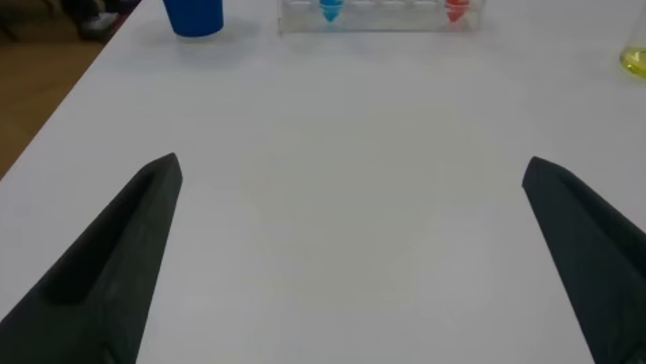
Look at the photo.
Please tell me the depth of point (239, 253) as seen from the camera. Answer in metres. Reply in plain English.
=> The range from the camera to point (239, 253) is 0.28 metres.
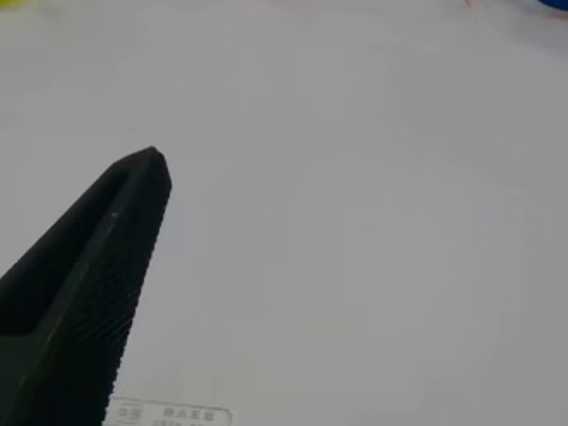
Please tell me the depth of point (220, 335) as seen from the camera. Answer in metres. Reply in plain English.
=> The range from the camera to point (220, 335) is 0.25 metres.
